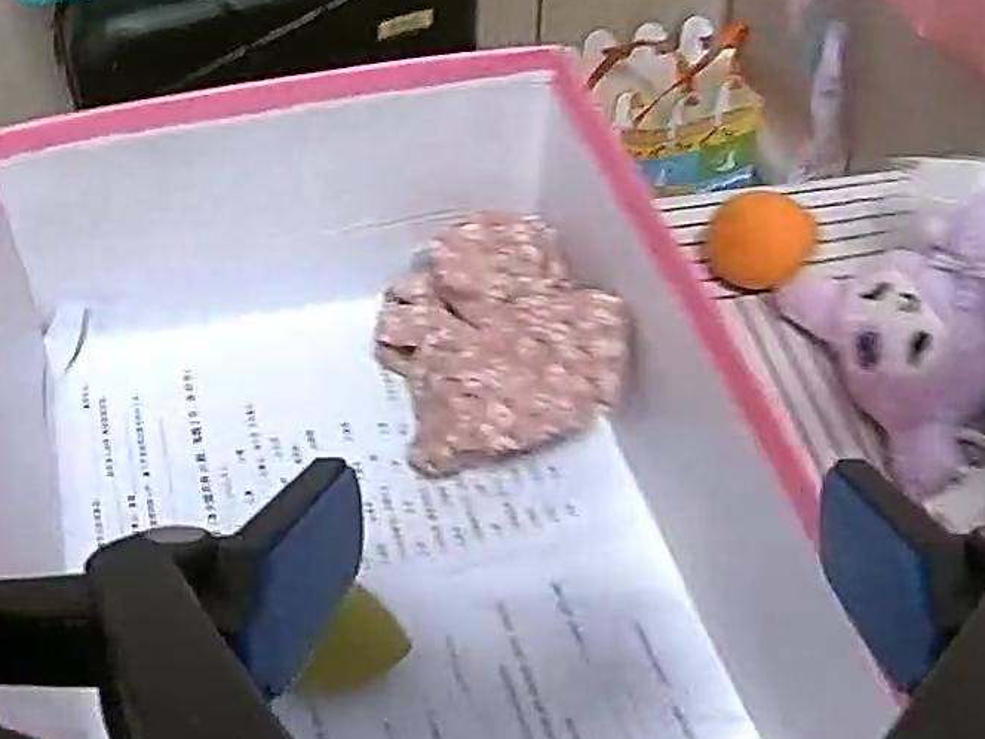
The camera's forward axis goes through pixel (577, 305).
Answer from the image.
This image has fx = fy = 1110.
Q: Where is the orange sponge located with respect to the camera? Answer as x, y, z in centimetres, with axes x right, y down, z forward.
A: (7.3, 0.6, 44.1)
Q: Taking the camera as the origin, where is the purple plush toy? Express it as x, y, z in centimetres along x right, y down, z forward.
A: (12.6, 3.9, 39.2)
